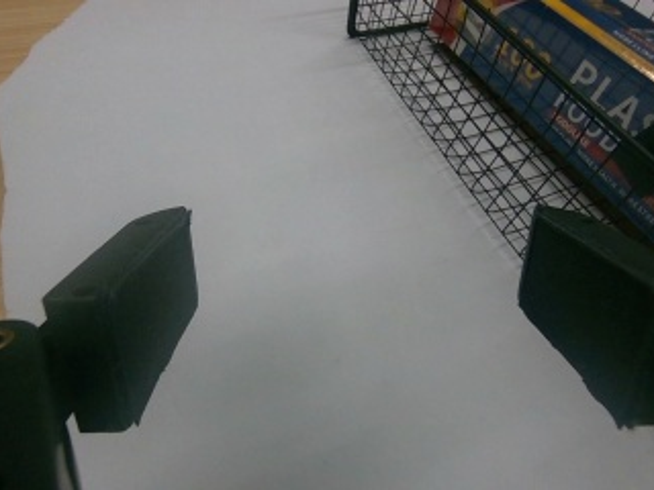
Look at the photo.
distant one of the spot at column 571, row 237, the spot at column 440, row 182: The spot at column 440, row 182.
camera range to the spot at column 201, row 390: 162 mm.
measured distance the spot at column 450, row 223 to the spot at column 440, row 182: 27 mm.
